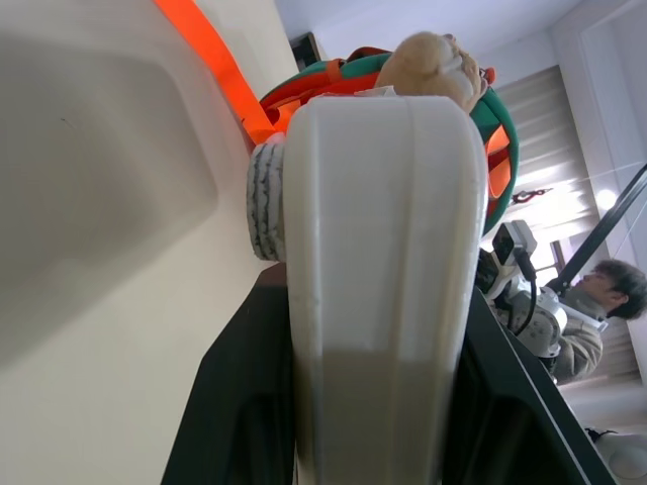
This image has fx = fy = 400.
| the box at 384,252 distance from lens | 5.7 cm |
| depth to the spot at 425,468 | 6.2 cm |
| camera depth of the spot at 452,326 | 5.8 cm |
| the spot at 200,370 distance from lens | 5.6 cm |
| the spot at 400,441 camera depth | 6.1 cm |
